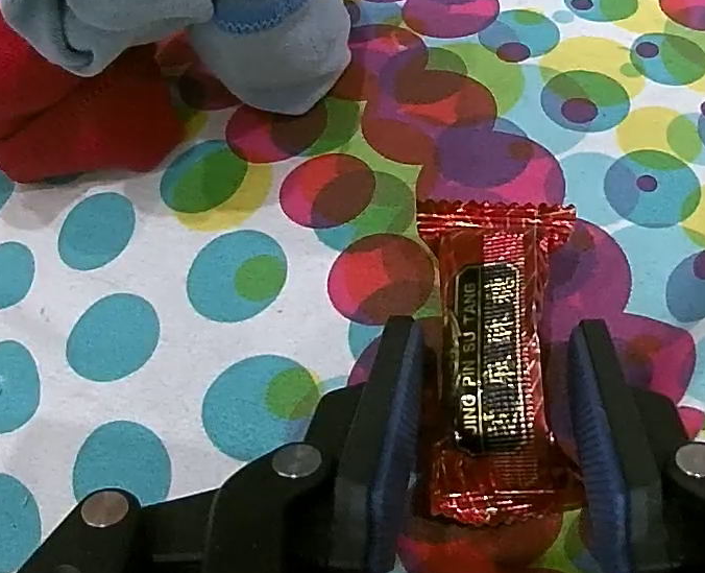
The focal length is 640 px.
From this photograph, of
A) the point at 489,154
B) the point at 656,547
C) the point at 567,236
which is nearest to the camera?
the point at 656,547

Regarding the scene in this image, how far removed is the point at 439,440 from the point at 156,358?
69mm

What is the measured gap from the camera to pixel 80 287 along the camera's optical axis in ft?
0.521

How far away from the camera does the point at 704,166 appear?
5.72 inches

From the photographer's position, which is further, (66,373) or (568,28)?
(568,28)

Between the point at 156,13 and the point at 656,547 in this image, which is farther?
the point at 156,13

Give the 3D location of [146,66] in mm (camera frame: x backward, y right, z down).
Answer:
(-164, -59, -57)

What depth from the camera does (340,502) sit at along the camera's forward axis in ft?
0.265

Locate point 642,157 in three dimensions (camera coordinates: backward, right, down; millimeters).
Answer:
(-150, 74, -32)

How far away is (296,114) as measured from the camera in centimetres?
17.3

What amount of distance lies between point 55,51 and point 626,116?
145 millimetres

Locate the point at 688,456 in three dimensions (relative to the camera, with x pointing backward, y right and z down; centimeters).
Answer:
(-7.7, 4.4, 2.5)

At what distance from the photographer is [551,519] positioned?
0.367 ft

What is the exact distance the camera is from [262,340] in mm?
143

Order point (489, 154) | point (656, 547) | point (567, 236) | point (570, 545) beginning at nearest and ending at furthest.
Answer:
point (656, 547) → point (570, 545) → point (567, 236) → point (489, 154)

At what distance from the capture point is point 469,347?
0.371 ft

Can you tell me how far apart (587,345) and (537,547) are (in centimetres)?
4.0

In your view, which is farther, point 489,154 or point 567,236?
point 489,154

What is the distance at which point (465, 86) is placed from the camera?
17.3 centimetres

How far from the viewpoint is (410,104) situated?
172 mm

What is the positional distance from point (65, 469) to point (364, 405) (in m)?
0.082

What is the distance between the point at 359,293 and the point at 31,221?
0.103 meters
